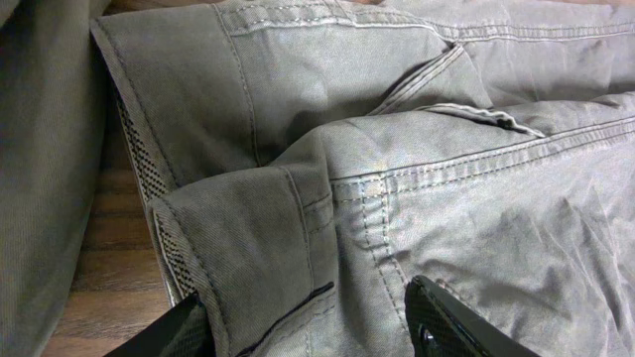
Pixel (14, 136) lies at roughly 8.1 cm from the camera.
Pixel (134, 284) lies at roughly 11.5 cm from the camera.
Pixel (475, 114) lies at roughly 17.4 cm from the camera.
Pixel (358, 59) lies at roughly 15.1 cm from the camera.
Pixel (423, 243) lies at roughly 14.2 cm from the camera.
